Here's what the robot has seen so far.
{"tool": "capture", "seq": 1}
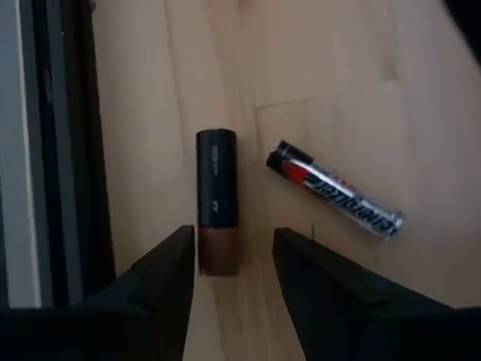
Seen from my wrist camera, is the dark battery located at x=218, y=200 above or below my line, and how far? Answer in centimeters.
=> Up: 1.6 cm
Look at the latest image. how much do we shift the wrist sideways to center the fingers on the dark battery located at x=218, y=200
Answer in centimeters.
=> Left: 0.6 cm
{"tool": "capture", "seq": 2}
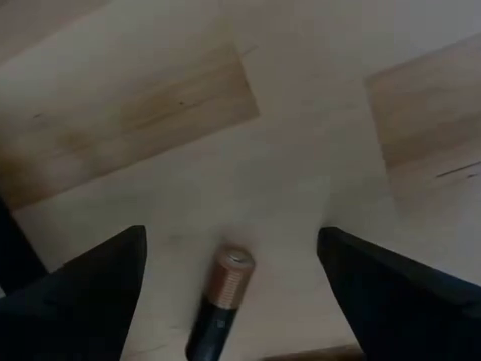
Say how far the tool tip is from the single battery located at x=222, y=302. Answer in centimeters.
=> 2.5 cm
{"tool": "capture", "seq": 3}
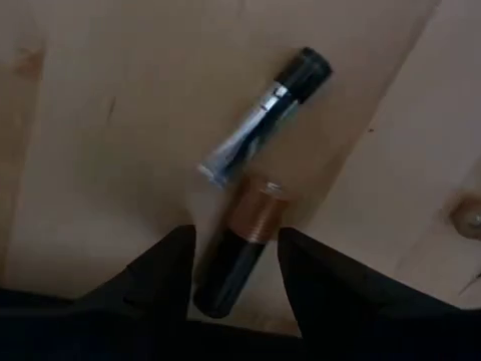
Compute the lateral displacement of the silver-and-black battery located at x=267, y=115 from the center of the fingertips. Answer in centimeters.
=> Right: 0.8 cm
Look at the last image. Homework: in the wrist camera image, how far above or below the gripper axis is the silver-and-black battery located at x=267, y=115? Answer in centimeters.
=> Up: 4.2 cm
